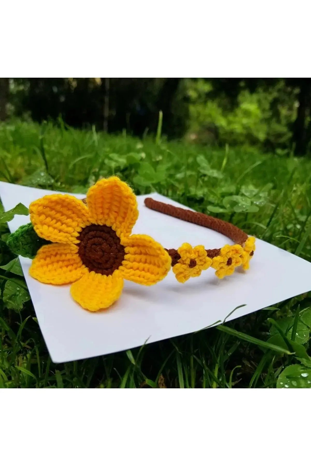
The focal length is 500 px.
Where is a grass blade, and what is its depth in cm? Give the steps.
Location: (252, 339)
Endpoints: (217, 326), (291, 353)
Apparent span = sqrt((291 - 217)^2 + (353 - 326)^2) = 79 px
Real span ≈ 4.5 cm
Depth = focal length * real span / apparent span = 500 * 4.5 / 79 = 28.5 cm
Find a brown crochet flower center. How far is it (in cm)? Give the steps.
Location: (100, 249)
Endpoints: (87, 226), (113, 271)
Apparent span = sqrt((113 - 87)^2 + (271 - 226)^2) = 52 px
Real span ≈ 3.2 cm
Depth = focal length * real span / apparent span = 500 * 3.2 / 52 = 30.8 cm
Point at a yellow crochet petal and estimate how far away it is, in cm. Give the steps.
Location: (113, 205)
Endpoints: (97, 181), (130, 232)
Apparent span = sqrt((130 - 97)^2 + (232 - 181)^2) = 61 px
Real span ≈ 3.7 cm
Depth = focal length * real span / apparent span = 500 * 3.7 / 61 = 30.3 cm
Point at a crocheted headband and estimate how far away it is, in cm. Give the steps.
Location: (112, 243)
Endpoints: (9, 238), (252, 251)
Apparent span = sqrt((252 - 9)^2 + (251 - 238)^2) = 243 px
Real span ≈ 14.8 cm
Depth = focal length * real span / apparent span = 500 * 14.8 / 243 = 30.5 cm
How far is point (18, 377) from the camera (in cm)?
28.4
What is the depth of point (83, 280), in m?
0.303
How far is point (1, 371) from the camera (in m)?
0.283
